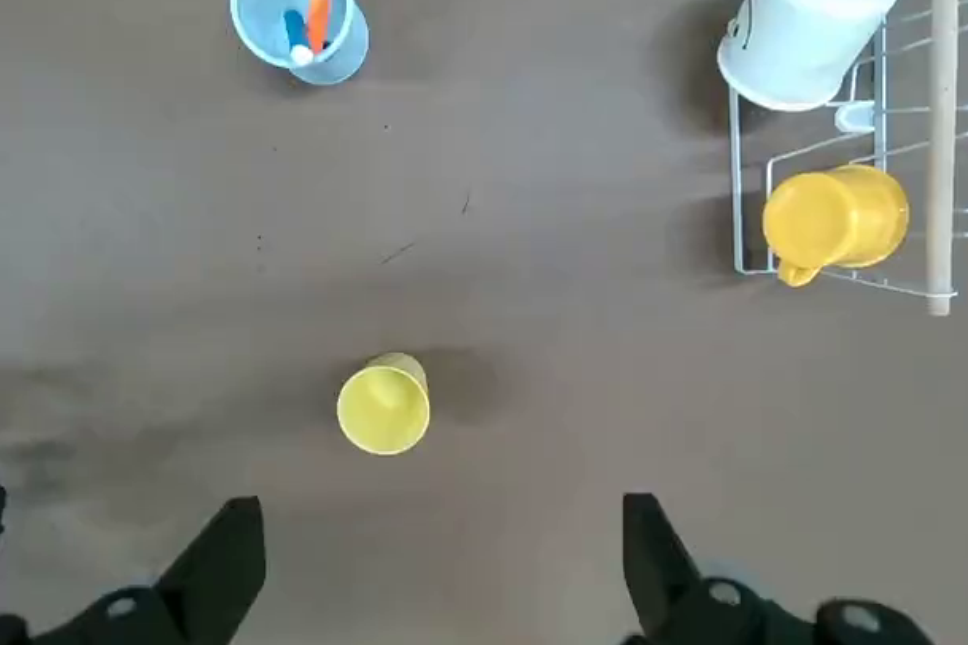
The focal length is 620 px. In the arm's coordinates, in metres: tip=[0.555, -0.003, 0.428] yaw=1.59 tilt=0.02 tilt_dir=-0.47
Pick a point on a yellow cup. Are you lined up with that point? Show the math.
Yellow cup: at (382, 404)
Where the gripper would land: (479, 279)
Offset right in the picture ≈ -0.090 m
Offset up in the picture ≈ -0.112 m
Picture right, in the arm's axes = (cos(yaw), sin(yaw)) = (cos(1.59), sin(1.59)) = (-0.019, 1.000)
Picture up, in the arm's axes = (-sin(yaw), cos(yaw)) = (-1.000, -0.019)
Move = offset right × picture right + offset up × picture up = -0.090 × (-0.019, 1.000) + (-0.112) × (-1.000, -0.019) = (0.114, -0.088) m
Target = tip + move = (0.555, -0.003) + (0.114, -0.088) = (0.669, -0.091) m
Length of the move = √(0.114² + (-0.088)²) = 0.144 m
Lined up (within 0.02 m)? 0.144 ≥ 0.02, so no
